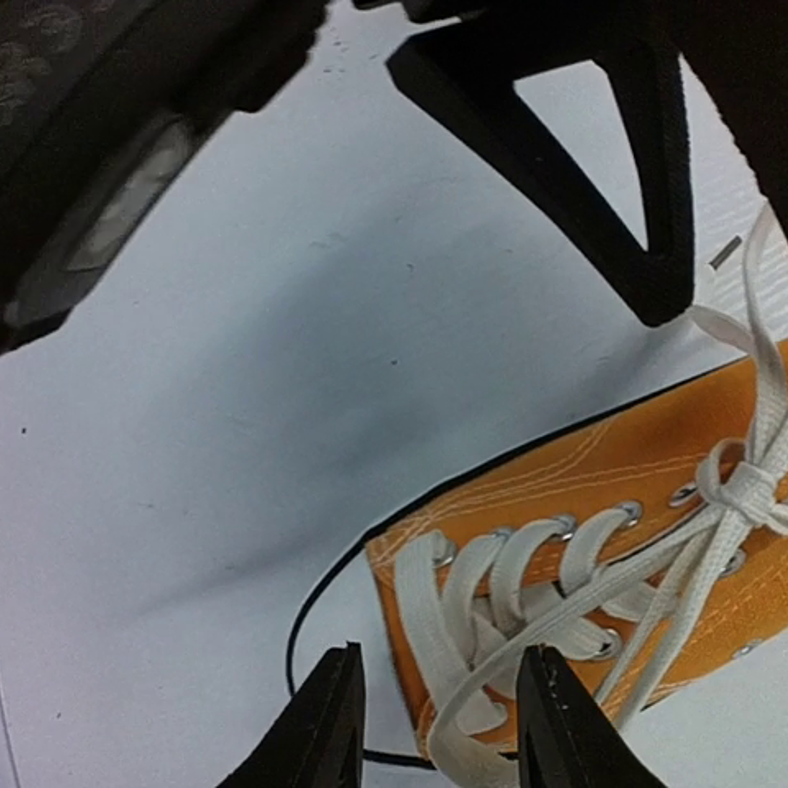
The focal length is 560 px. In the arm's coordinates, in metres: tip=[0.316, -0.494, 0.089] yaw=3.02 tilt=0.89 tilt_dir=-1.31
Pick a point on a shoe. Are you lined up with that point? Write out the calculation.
Shoe: at (598, 509)
Where the gripper would land, going straight down: (498, 651)
Offset right in the image: about 0.022 m
Offset up in the image: about 0.032 m
Image right, in the arm's axes = (cos(yaw), sin(yaw)) = (cos(3.02), sin(3.02)) = (-0.993, 0.121)
Image up, in the arm's axes = (-sin(yaw), cos(yaw)) = (-0.121, -0.993)
Move = offset right * image right + offset up * image up = 0.022 * (-0.993, 0.121) + 0.032 * (-0.121, -0.993) = (-0.026, -0.029) m
New position = tip + move = (0.316, -0.494) + (-0.026, -0.029) = (0.290, -0.523) m
Length of the move = sqrt((-0.026)^2 + (-0.029)^2) = 0.039 m
Lined up (within 0.02 m)? 0.039 >= 0.02, so no
